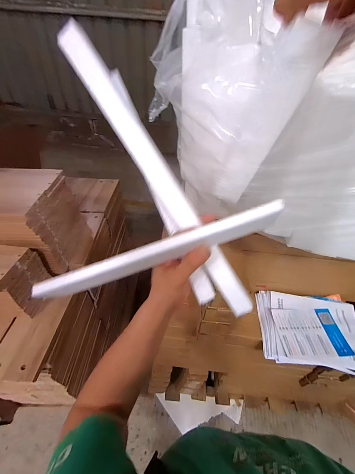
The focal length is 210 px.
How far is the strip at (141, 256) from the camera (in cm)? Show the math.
Edges: (32, 297), (282, 210)
Physical size ≈ 28.3 cm
Apparent size = √((282 − 32)² + (297 − 210)²) = 265 px
Depth = focal length × physical size ÷ apparent size = 210 × 28.3 ÷ 265 = 22.4 cm
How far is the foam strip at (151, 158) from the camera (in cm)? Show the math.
Edges: (66, 22), (239, 317)
Physical size ≈ 41.4 cm
Apparent size = √((239 − 66)² + (317 − 22)²) = 342 px
Depth = focal length × physical size ÷ apparent size = 210 × 41.4 ÷ 342 = 25.4 cm
